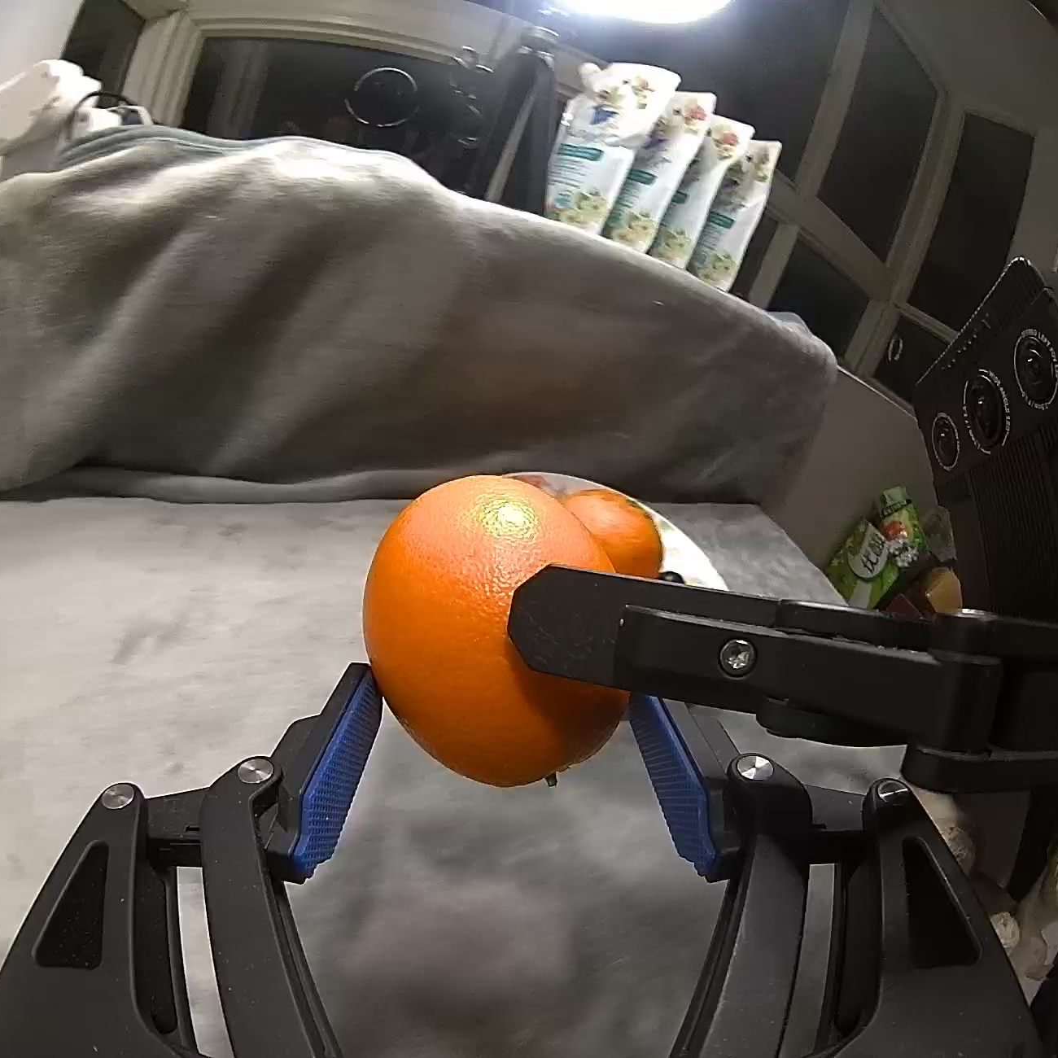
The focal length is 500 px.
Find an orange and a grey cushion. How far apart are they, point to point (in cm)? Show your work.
Orange: at (449, 563), depth ≈ 10.2 cm
Grey cushion: at (463, 949), depth ≈ 13.0 cm
Gap in the image plane ≈ 13.6 cm
Depth gap = 13.0 − 10.2 = 2.8 cm
Total distance = √(gap in the image plane² + depth gap²) = √(13.6² + 2.8²) = 13.9 cm
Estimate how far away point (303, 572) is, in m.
0.249
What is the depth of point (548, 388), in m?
0.324
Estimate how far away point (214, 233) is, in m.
0.181
